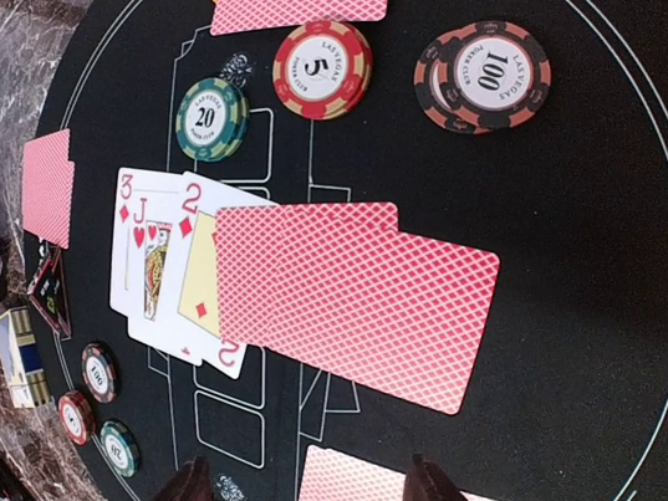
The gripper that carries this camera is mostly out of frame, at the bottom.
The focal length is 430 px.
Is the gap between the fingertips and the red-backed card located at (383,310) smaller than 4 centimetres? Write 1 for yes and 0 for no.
0

